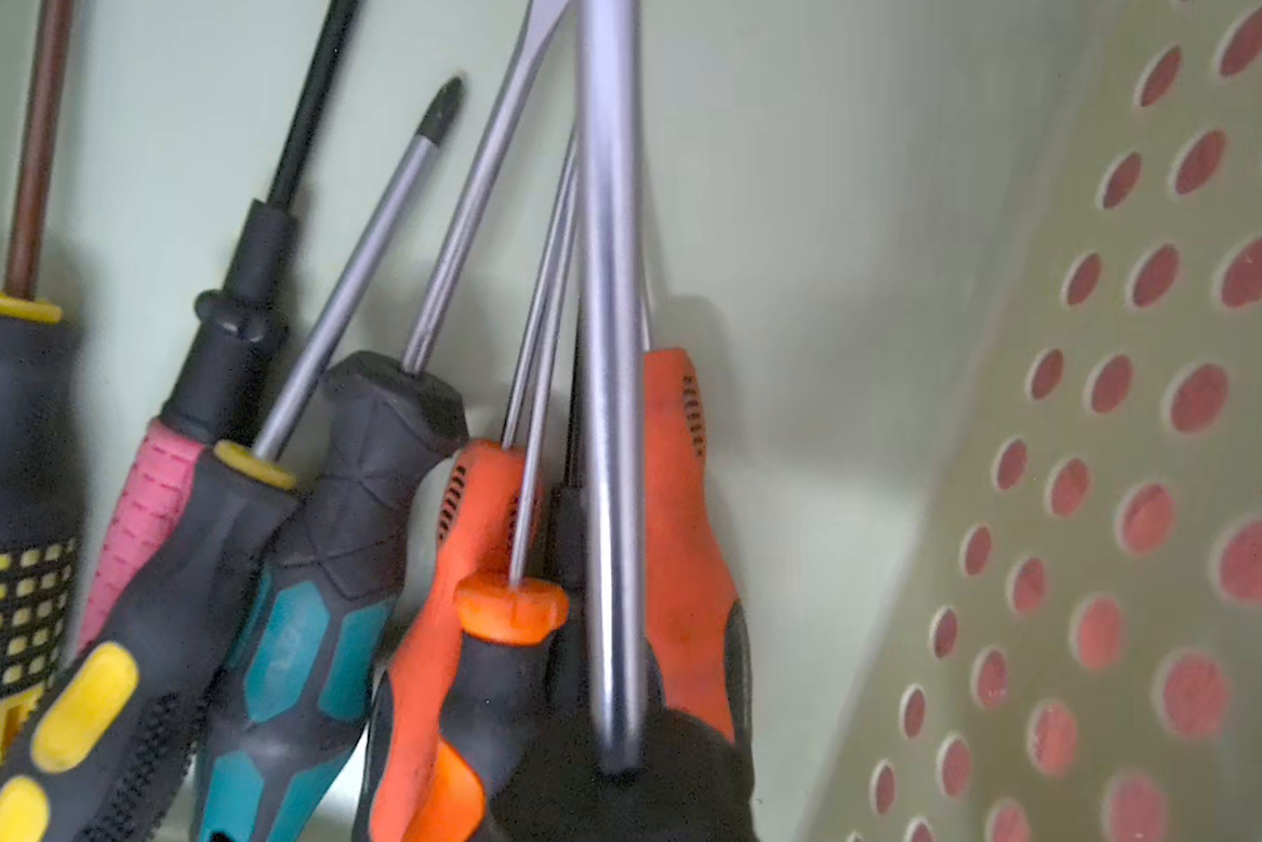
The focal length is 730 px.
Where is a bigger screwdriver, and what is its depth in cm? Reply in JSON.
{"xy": [213, 404], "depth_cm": 13.7}
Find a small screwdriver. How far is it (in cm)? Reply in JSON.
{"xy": [508, 606], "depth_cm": 12.5}
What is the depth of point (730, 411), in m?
0.145
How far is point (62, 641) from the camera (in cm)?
15.8
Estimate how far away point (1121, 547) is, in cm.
10.0
